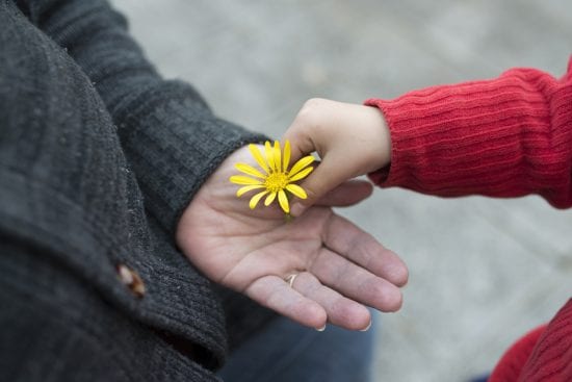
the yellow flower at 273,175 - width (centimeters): 5.8
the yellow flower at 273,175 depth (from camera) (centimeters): 60.7
